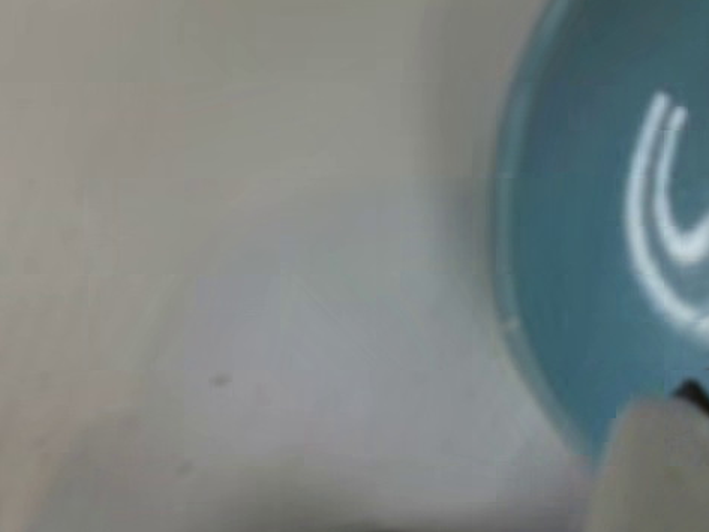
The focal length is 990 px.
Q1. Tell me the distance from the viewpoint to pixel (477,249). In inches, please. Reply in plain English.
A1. The depth of pixel (477,249) is 12.6 inches.

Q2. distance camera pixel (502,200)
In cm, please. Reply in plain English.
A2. Pixel (502,200) sits 30.6 centimeters from the camera.

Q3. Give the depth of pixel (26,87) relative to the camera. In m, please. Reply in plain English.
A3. Seen from the camera, pixel (26,87) lies at a depth of 0.295 meters.

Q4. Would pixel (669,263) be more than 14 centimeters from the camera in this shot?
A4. yes

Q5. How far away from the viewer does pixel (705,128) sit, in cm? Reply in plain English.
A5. In camera coordinates, pixel (705,128) has a depth of 29.7 centimeters.

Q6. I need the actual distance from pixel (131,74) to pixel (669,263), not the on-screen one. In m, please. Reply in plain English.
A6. Taking depth into account, pixel (131,74) and pixel (669,263) are 0.180 meters apart.

